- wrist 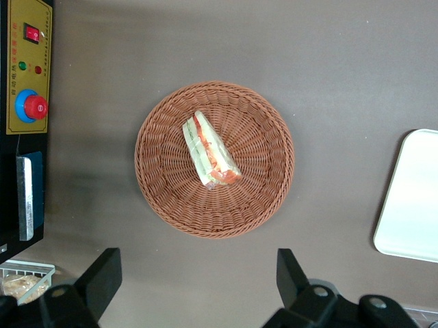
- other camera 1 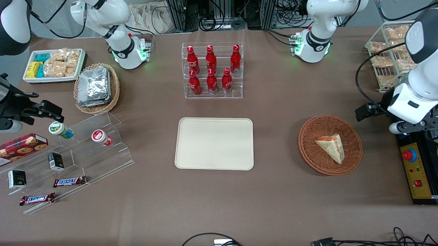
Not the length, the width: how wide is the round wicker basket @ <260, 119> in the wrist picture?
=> About 29.3 cm, judging by the image.
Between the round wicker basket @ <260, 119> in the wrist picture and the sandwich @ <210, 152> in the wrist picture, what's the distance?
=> Close to 12.7 cm.
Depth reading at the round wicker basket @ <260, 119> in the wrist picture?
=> Roughly 49.5 cm from the viewpoint.
